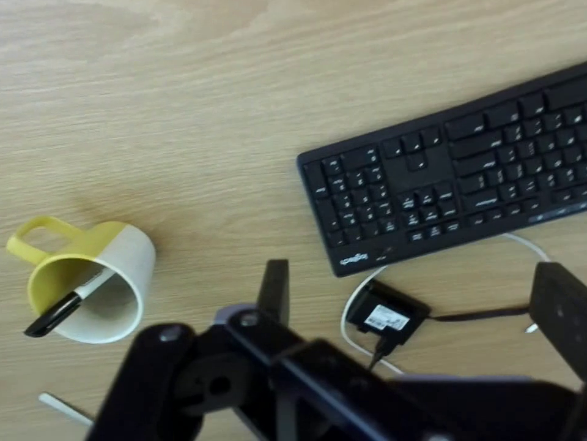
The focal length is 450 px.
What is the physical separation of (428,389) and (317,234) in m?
0.405

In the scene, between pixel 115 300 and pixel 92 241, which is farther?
pixel 115 300

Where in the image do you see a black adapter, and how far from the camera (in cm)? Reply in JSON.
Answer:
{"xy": [387, 315], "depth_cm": 50.8}

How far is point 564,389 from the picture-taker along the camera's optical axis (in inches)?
3.44

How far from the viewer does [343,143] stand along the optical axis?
0.437 metres

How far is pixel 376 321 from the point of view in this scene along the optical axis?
1.682 feet

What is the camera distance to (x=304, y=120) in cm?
44.0

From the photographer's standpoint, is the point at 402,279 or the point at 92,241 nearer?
the point at 92,241

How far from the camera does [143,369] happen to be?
0.098 meters

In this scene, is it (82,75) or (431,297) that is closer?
(82,75)

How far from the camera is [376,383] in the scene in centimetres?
8.5

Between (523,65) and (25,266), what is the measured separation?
0.560 metres

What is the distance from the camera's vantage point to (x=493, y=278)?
1.671ft

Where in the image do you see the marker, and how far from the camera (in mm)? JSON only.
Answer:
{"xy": [85, 290], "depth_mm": 441}

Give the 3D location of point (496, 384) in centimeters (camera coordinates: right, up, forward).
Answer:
(4.3, -3.5, 9.1)

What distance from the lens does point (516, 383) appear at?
0.091 m

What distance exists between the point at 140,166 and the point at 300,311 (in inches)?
9.56

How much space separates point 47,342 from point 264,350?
0.567m

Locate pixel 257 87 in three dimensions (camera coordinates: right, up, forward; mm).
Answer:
(-34, 125, 427)
